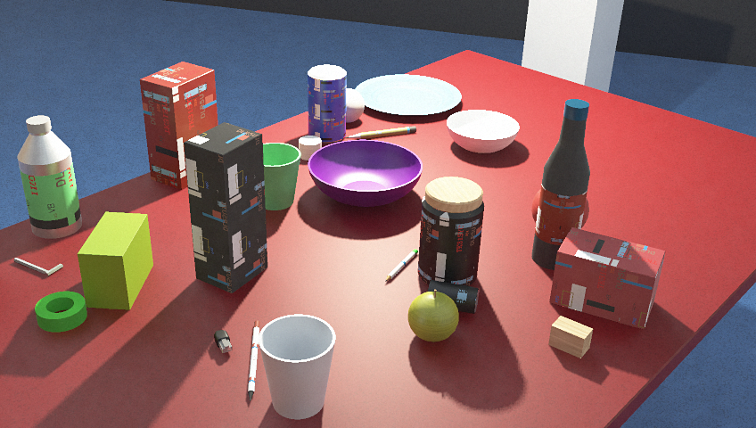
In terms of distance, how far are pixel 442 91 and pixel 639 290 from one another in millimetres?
757

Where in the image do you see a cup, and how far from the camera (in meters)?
(280, 175), 1.255 meters

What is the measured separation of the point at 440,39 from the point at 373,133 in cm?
261.3

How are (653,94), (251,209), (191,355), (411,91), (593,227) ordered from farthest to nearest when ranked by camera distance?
1. (653,94)
2. (411,91)
3. (593,227)
4. (251,209)
5. (191,355)

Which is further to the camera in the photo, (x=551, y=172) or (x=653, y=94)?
(x=653, y=94)

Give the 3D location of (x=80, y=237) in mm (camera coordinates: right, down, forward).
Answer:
(-416, 33, 1211)

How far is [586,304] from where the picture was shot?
1084 mm

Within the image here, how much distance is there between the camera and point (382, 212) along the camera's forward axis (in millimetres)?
1296

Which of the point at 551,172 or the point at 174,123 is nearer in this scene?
the point at 551,172

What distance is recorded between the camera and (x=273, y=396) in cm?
90.8

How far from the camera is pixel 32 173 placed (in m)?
1.155

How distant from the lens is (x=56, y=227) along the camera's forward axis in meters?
1.199

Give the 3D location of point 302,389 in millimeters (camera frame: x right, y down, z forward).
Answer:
(-77, 179, 884)

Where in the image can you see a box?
(176, 117)

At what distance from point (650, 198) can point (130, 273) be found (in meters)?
0.797

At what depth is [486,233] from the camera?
125.4 cm

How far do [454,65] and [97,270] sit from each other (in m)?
1.031

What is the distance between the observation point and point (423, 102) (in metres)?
1.659

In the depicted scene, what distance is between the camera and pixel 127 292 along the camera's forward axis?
105.5cm
